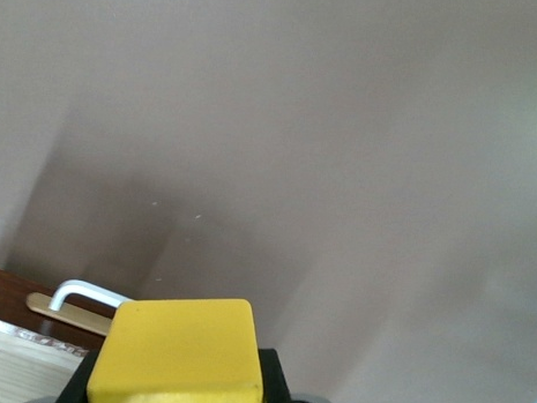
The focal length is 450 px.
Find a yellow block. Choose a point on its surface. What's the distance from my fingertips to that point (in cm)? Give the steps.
Where the fingertips would meet: pixel (181, 371), depth ≈ 16.4 cm
Yellow block: pixel (176, 380), depth ≈ 12.6 cm
Ahead = object depth - fingertip depth = 12.6 - 16.4 = -3.8 cm
Right of the fingertips ≈ 0.1 cm
Down from the fingertips ≈ -1.1 cm
Distance = sqrt(ahead^2 + right^2 + down^2) = sqrt((-3.8)^2 + 0.1^2 + (-1.1)^2) = 4.0 cm
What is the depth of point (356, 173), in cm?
55.0
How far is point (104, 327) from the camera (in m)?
0.401
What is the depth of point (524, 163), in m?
0.571
